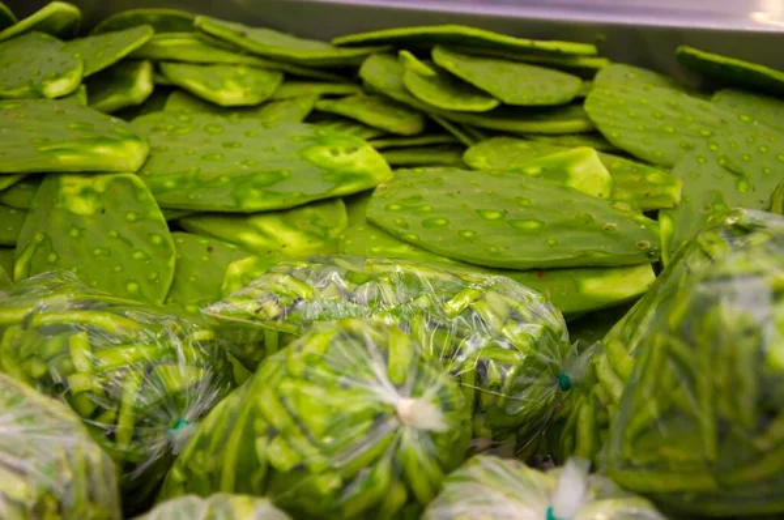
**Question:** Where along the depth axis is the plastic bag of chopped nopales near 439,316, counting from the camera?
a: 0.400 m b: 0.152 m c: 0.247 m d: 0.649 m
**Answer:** d

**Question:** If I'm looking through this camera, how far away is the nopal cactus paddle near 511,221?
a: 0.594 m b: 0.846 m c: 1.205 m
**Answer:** b

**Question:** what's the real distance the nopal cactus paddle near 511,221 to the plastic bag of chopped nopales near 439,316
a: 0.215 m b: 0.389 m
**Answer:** a

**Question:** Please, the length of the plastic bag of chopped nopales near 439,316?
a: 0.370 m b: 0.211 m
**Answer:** b

